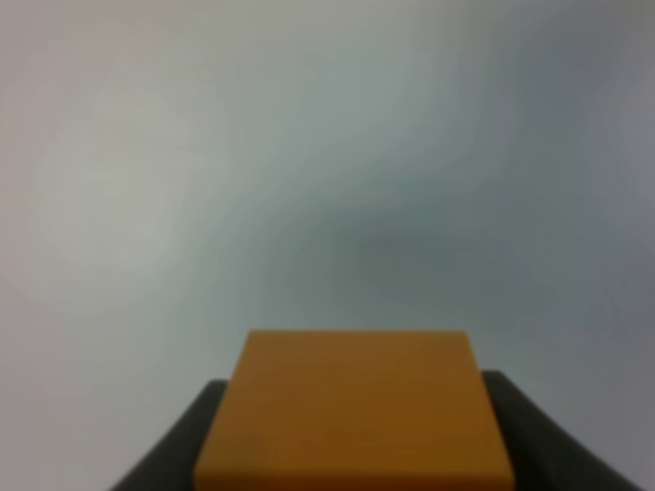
Let me know the depth of the spot at <568, 344>.
Options: 5.1 cm | 20.0 cm | 10.1 cm | 39.6 cm
20.0 cm

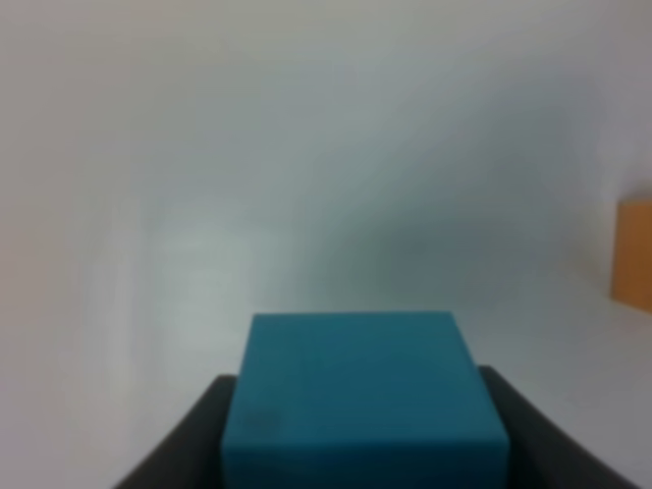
Let me know the depth of the spot at <284, 150>.
Options: 5.3 cm | 25.4 cm | 11.7 cm | 55.3 cm
25.4 cm

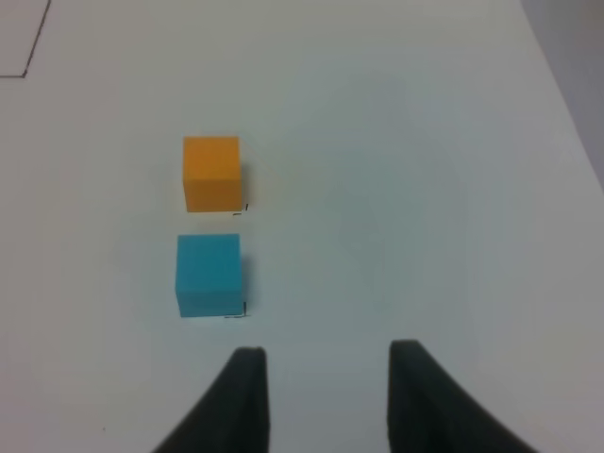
Let me know the depth of the blue block @ <209, 274>.
Options: 57.3 cm | 35.5 cm
35.5 cm

